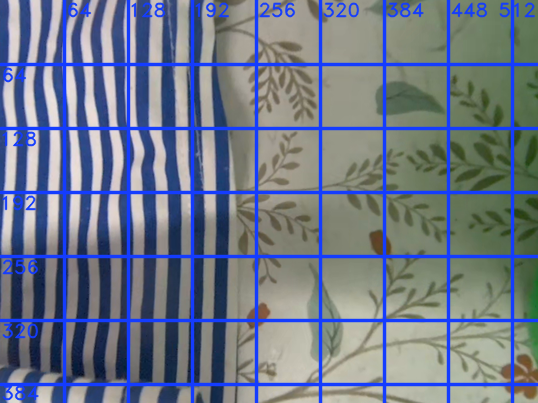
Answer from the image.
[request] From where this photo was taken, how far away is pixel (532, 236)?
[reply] 15.6 centimetres
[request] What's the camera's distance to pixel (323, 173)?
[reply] 15.3 centimetres
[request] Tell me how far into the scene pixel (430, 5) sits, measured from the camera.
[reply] 15.5 centimetres
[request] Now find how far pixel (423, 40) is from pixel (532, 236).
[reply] 7.4 centimetres
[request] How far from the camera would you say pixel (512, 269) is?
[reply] 15.6 centimetres
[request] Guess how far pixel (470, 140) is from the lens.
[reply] 15.6 centimetres
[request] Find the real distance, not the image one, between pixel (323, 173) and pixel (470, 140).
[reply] 5.1 centimetres
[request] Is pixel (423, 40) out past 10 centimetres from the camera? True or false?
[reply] True
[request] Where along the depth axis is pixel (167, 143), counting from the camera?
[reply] 14.3 centimetres
